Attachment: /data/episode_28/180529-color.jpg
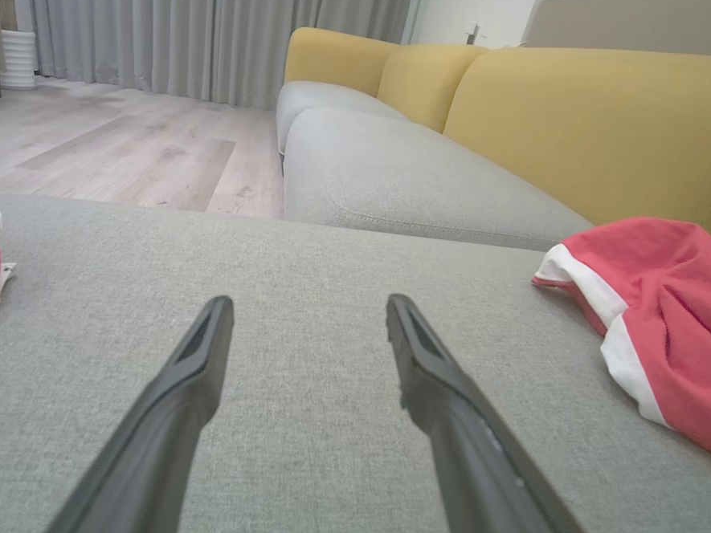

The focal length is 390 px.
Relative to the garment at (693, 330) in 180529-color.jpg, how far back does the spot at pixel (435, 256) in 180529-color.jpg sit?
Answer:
139 millimeters
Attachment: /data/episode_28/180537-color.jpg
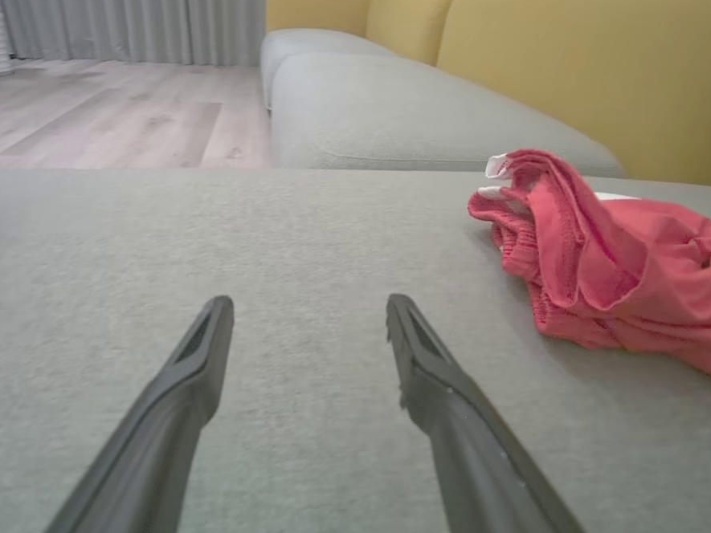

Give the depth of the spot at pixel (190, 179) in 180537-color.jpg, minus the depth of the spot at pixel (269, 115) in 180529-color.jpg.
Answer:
-2797 millimeters
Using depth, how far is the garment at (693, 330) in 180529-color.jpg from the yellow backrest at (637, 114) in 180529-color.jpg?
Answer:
715 millimeters
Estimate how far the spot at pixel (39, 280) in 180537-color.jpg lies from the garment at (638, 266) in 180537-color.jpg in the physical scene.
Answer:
296 millimeters
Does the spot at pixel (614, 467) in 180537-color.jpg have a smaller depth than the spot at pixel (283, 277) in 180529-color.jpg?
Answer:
Yes
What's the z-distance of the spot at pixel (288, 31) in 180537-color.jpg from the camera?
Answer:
2184 millimeters
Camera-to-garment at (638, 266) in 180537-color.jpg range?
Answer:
181 millimeters
